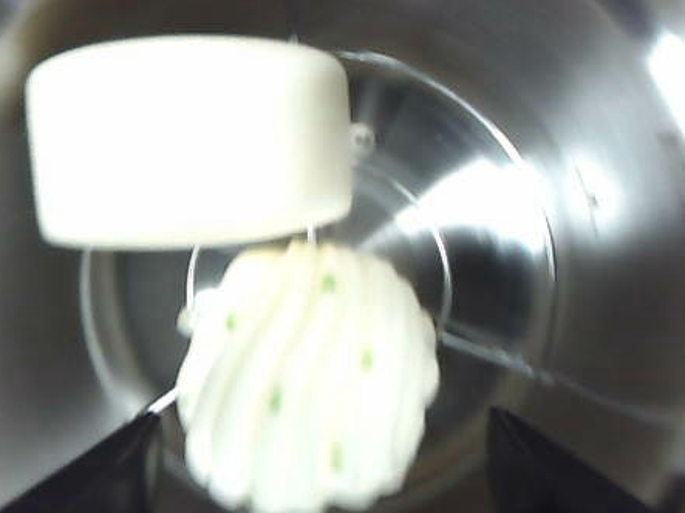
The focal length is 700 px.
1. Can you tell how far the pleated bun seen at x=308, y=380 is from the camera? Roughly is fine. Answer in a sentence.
The pleated bun seen at x=308, y=380 sits 13 cm from the camera.
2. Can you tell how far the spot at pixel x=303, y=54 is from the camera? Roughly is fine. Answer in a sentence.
The spot at pixel x=303, y=54 sits 13 cm from the camera.
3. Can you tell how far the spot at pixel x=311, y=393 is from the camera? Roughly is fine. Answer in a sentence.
The spot at pixel x=311, y=393 sits 13 cm from the camera.
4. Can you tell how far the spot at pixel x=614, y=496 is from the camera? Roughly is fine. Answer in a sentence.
The spot at pixel x=614, y=496 sits 9 cm from the camera.
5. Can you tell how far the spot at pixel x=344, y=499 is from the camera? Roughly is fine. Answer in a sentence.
The spot at pixel x=344, y=499 sits 14 cm from the camera.
